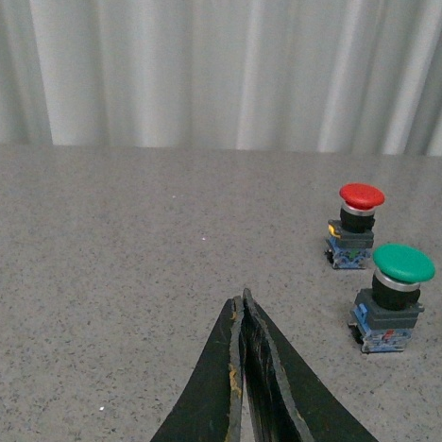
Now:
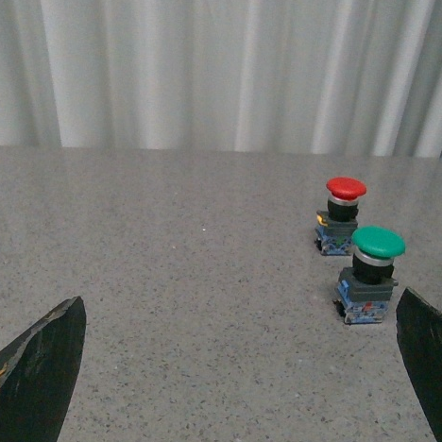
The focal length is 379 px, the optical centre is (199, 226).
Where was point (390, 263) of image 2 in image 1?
[416, 287]
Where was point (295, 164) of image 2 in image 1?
[300, 164]
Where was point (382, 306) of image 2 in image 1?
[404, 334]
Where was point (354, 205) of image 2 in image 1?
[370, 215]
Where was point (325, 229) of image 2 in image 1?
[337, 241]
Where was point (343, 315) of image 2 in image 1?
[360, 343]
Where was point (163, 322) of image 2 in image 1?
[158, 351]
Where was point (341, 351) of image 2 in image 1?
[359, 387]
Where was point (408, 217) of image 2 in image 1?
[425, 224]
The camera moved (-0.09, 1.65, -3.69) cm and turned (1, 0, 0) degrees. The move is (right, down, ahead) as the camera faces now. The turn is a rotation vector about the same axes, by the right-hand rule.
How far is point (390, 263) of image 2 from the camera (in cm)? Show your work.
Match in image 1: (416, 287)
Lens distortion: small
Without the rotation = (416, 287) rotated by (-1, 0, 0) degrees = (417, 294)
Parallax in y = 294 − 263 = 31 px
Pixels from centre = 294 − 226 = 68 px
Depth = (focal length × move down − pixels from centre × move ahead) / parallax = (379 × 1.65 − 68 × (-3.69)) / 31 = (625.35 − (-250.92)) / 31 = 876.27 / 31 = 28.3 cm
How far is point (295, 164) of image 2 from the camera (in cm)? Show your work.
Match in image 1: (300, 164)
Lens distortion: small
Without the rotation = (300, 164) rotated by (-1, 0, 0) degrees = (300, 171)
Parallax in y = 171 − 164 = 7 px, too small to triangulate
Depth by eye ≈ 64.0 cm
